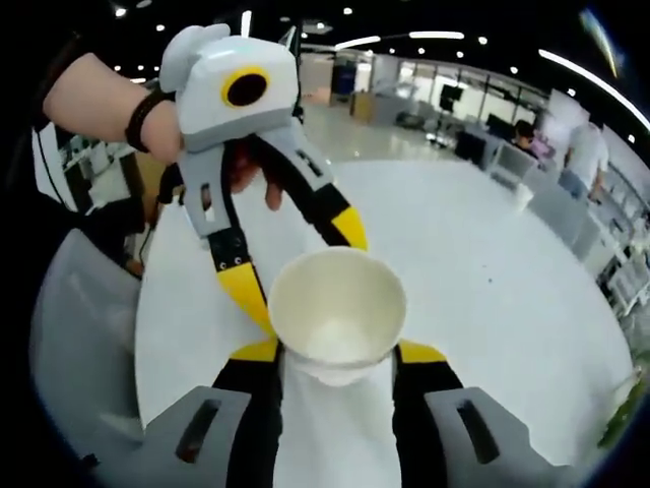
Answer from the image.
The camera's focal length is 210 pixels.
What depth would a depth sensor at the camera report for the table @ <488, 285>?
315 millimetres, roughly.
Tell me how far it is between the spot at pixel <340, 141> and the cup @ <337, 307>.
3714 millimetres or so.
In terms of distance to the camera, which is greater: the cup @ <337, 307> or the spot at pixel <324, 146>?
It would be the spot at pixel <324, 146>.
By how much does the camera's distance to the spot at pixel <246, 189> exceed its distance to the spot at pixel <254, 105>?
by 378 millimetres
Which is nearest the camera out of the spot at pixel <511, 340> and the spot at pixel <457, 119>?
That would be the spot at pixel <511, 340>.
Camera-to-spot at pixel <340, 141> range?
The depth is 3365 millimetres.
